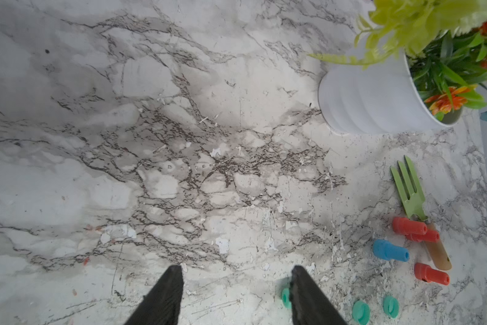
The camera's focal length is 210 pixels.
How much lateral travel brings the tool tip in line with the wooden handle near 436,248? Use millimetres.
right: 348 millimetres

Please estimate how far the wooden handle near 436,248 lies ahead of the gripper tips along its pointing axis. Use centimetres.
18.6 centimetres

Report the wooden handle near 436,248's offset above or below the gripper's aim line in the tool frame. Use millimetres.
down: 202 millimetres

